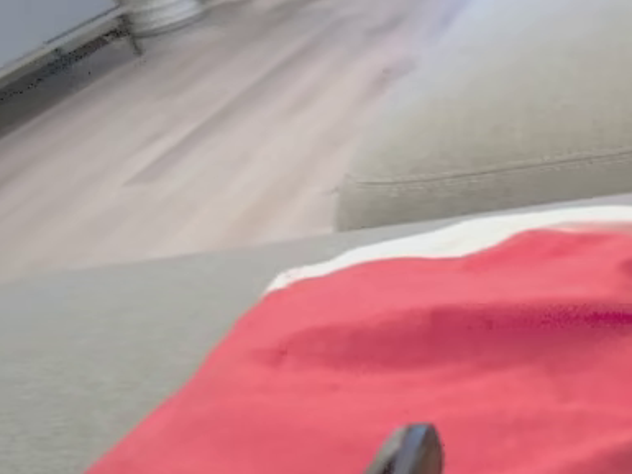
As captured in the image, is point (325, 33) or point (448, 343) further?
point (325, 33)

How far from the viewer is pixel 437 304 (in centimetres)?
21.6

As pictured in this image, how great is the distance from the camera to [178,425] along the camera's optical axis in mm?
222

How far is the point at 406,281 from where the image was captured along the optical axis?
0.242 m

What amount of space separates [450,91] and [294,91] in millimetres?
1636

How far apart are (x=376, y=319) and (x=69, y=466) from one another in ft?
0.446

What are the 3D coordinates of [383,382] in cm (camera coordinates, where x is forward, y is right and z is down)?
(20.9, 1.6, 3.6)

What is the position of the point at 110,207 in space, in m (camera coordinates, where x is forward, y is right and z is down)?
(1.895, -0.394, -0.048)

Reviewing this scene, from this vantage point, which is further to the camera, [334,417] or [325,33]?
[325,33]

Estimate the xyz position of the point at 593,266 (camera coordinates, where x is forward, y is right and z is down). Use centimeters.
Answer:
(21.3, 7.2, 0.6)

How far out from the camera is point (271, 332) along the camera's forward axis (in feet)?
0.787

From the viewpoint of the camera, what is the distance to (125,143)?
2.279 metres

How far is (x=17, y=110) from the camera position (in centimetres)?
303.0

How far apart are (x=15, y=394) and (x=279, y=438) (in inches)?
7.91

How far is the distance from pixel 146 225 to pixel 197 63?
1256 millimetres

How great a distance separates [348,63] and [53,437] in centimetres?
207.8

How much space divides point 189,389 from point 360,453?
0.068 meters

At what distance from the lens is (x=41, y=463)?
12.13 inches

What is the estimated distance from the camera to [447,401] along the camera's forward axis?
0.192m

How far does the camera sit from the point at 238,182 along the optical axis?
178.2 centimetres
